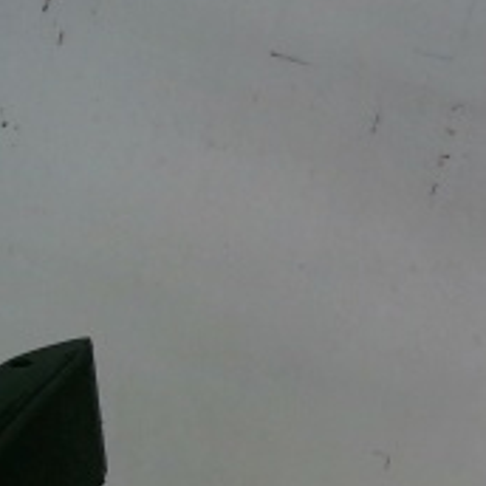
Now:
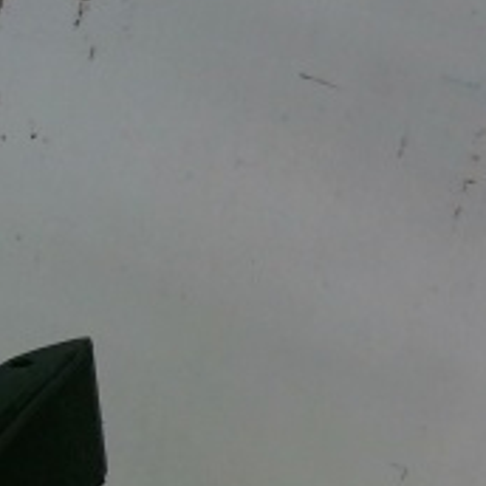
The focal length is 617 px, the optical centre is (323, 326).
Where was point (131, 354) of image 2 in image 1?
[107, 345]
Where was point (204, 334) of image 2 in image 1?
[180, 322]
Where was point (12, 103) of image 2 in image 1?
out of view
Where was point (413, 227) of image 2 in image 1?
[390, 205]
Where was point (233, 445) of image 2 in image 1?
[212, 436]
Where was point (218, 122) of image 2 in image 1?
[189, 104]
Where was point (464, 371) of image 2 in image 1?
[447, 353]
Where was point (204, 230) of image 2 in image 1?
[178, 215]
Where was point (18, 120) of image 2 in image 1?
out of view
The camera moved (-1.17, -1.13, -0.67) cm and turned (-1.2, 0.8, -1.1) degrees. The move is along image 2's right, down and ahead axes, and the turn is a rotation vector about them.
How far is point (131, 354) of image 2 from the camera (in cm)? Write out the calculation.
In image 1: (107, 345)
Lens distortion: small
Without the rotation = (107, 345) rotated by (1.2, -0.8, 1.1) degrees = (97, 328)
Shift in x = 97 - 131 = -34 px
Pixels from centre = 97 - 323 = -226 px
Depth = (focal length * move right - pixels from centre * move ahead) / shift = (617 * (-1.17) - (-226) * (-0.67)) / (-34) = (-721.89 - 151.42) / (-34) = -873.31 / (-34) = 25.7 cm
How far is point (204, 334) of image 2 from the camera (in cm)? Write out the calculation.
In image 1: (180, 322)
Lens distortion: small
Without the rotation = (180, 322) rotated by (1.2, -0.8, 1.1) degrees = (171, 306)
Shift in x = 171 - 204 = -33 px
Pixels from centre = 171 - 323 = -152 px
Depth = (focal length * move right - pixels from centre * move ahead) / shift = (617 * (-1.17) - (-152) * (-0.67)) / (-33) = (-721.89 - 101.84) / (-33) = -823.73 / (-33) = 25.0 cm
